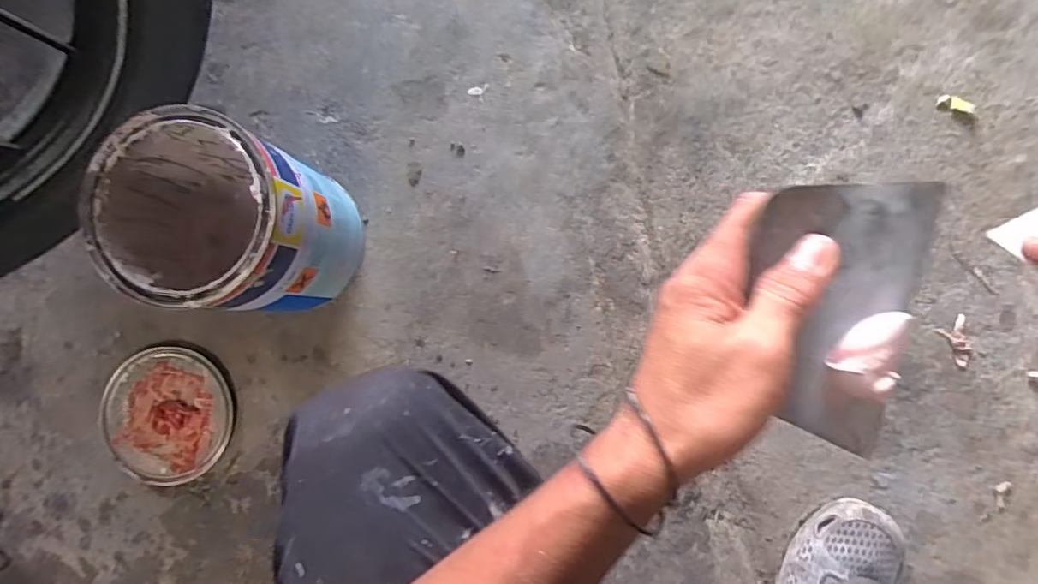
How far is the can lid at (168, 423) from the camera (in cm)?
63.6
